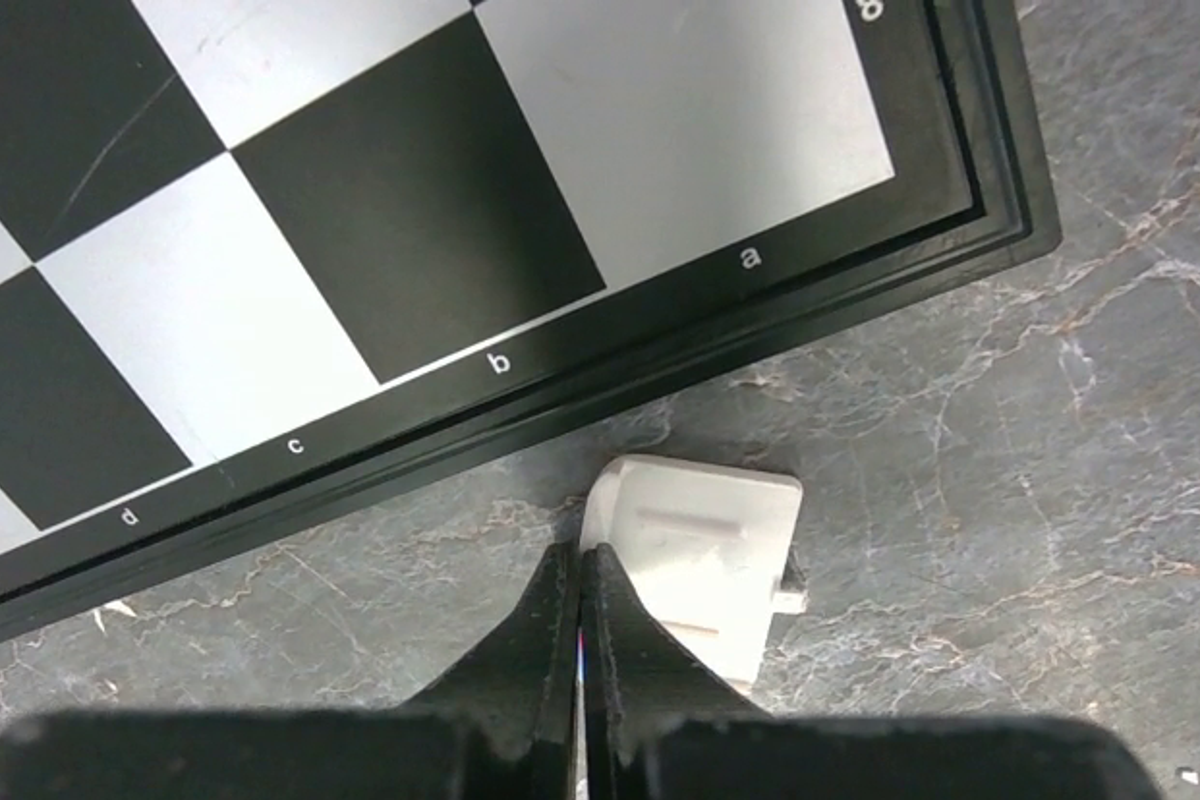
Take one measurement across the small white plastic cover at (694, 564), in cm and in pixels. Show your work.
True size ~ 3.5 cm
Edge pixels: (582, 537), (777, 585)
Size in the image = sqrt((777 - 582)**2 + (585 - 537)**2) = 201 px
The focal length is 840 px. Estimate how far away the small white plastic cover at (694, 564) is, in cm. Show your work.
Distance from the camera = focal length * true size / size in the image = 840 * 3.5 / 201 = 14.6 cm
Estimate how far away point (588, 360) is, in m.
0.111
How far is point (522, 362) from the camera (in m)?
0.113
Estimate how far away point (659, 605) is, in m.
0.151
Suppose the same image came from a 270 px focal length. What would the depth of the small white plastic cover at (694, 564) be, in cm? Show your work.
Distance from the camera = focal length * true size / size in the image = 270 * 3.5 / 201 = 4.7 cm
